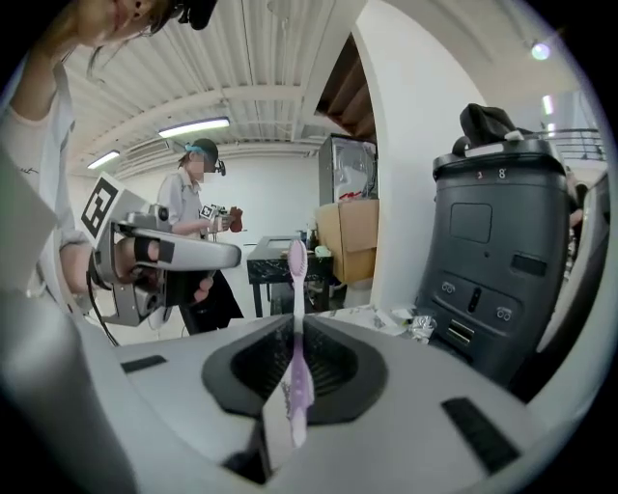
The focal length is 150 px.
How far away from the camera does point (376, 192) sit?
58.83 inches

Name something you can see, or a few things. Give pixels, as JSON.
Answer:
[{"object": "lilac toothbrush", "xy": [296, 289]}]

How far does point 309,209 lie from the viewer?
10.617 ft

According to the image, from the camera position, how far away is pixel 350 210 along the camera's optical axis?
704mm

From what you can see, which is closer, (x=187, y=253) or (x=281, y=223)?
(x=187, y=253)

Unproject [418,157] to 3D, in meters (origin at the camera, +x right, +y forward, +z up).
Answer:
(0.624, 0.589, 0.478)

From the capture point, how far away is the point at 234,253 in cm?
13.6

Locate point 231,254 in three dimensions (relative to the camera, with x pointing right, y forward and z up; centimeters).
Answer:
(-7.0, 13.4, -0.8)

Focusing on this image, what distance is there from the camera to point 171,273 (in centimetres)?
12.7

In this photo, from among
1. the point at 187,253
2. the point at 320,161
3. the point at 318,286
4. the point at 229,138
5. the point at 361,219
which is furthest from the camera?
the point at 229,138

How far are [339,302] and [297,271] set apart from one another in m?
1.312

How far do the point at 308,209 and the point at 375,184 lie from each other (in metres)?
1.890

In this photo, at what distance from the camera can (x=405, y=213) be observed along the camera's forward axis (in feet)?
2.086

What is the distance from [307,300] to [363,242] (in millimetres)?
751

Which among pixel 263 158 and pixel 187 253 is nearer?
pixel 187 253

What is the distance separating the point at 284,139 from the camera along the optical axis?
9.089 feet

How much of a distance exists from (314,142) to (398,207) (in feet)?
8.674

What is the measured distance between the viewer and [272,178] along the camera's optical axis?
301.5 centimetres
